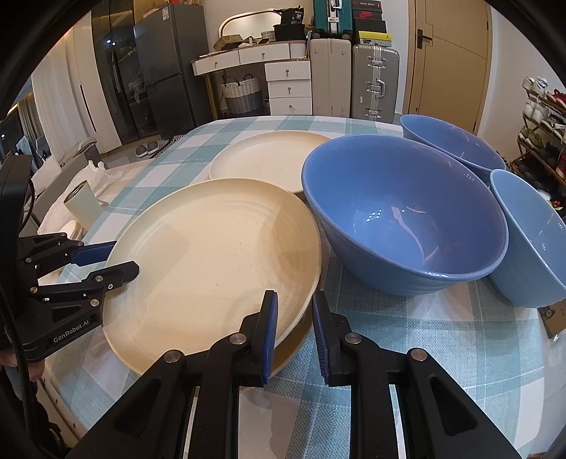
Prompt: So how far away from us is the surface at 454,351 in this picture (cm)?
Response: 14.7

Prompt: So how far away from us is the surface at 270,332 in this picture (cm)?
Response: 8.3

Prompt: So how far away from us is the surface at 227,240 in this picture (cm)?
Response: 21.2

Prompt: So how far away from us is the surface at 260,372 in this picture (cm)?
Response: 6.3

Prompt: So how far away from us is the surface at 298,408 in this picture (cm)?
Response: 13.6

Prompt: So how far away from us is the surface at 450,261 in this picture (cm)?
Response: 17.0

